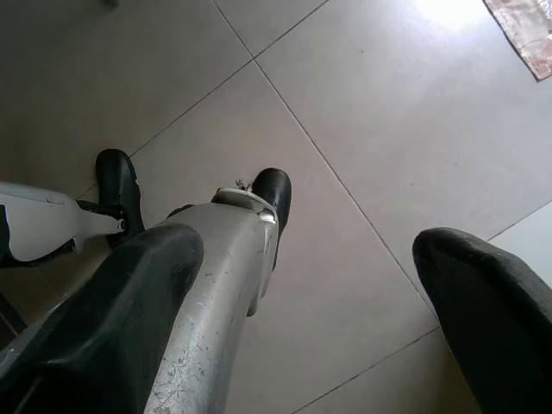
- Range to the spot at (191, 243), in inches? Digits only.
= 3.8
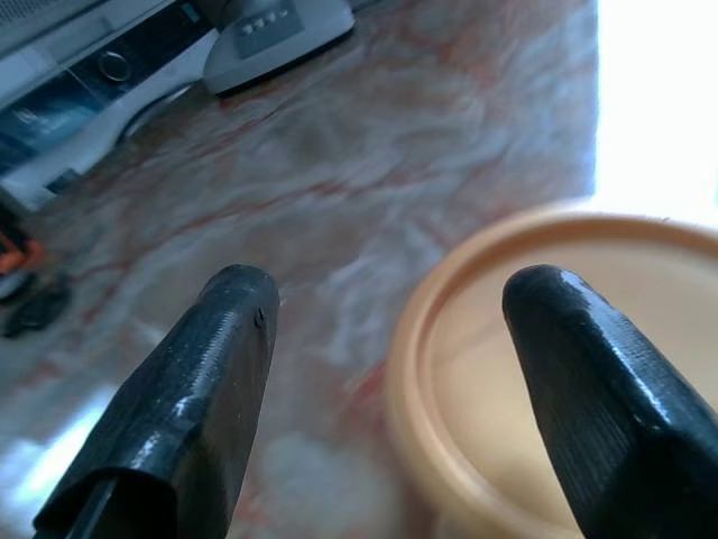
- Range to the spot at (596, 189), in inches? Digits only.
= 10.1
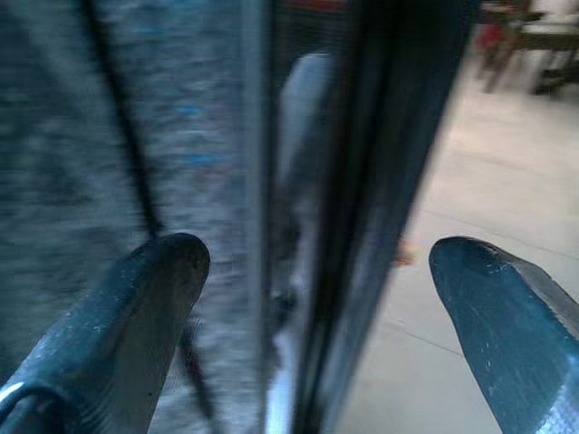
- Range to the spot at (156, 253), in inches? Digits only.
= 3.1
